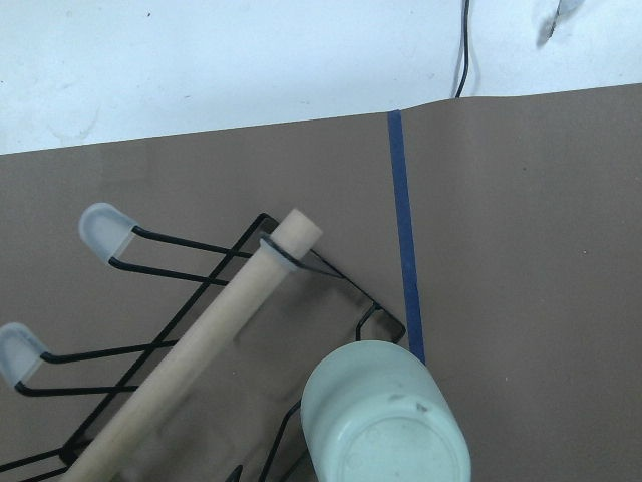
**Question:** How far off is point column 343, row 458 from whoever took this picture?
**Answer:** Around 17.8 cm

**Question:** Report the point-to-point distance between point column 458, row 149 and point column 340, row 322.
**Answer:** Around 15.2 cm

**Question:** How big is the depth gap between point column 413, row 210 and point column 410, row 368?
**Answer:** Around 12.2 cm

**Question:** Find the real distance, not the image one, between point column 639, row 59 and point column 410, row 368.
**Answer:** Around 40.3 cm

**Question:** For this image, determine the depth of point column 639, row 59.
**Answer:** Around 43.0 cm

